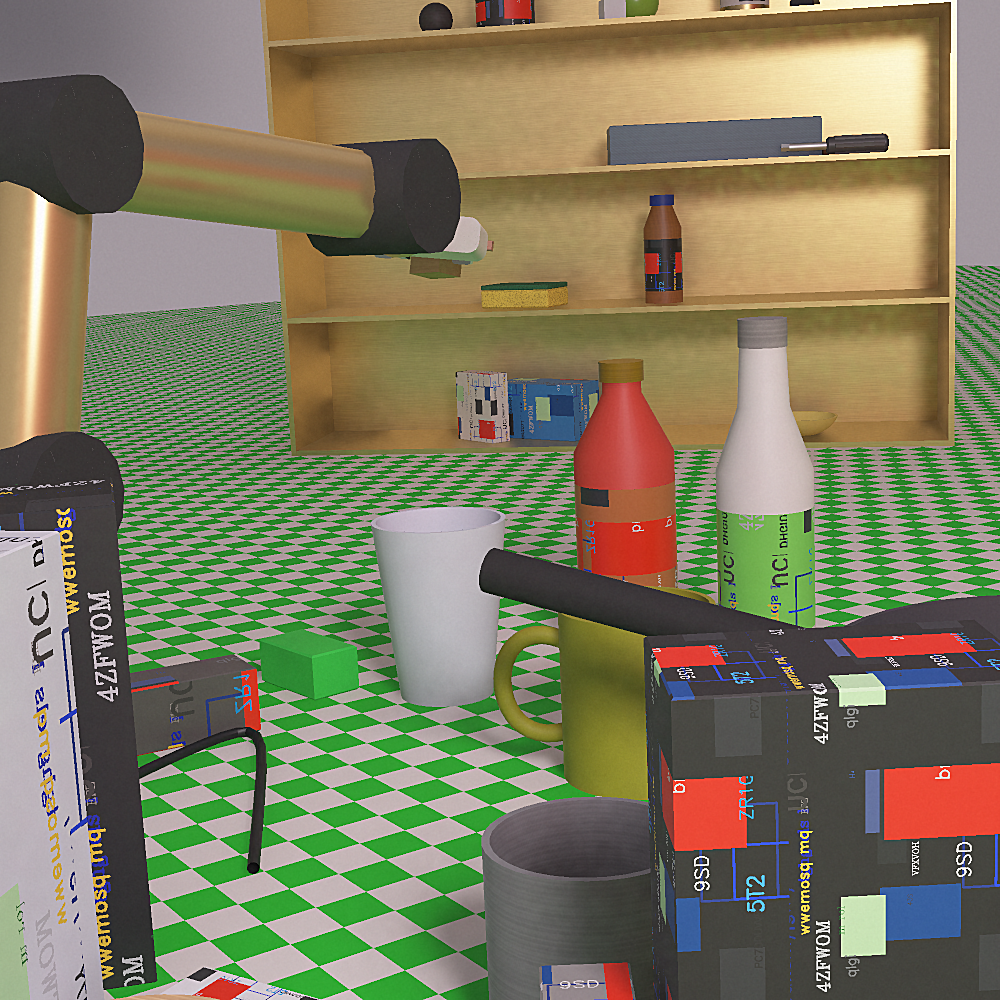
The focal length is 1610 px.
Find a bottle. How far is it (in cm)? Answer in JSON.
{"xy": [765, 488], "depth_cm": 97.0}
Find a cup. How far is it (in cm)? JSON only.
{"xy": [440, 601], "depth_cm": 98.6}
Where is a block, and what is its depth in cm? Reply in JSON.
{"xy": [309, 664], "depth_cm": 102.8}
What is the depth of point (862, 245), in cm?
205.6
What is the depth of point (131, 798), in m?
0.645
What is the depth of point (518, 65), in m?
2.094
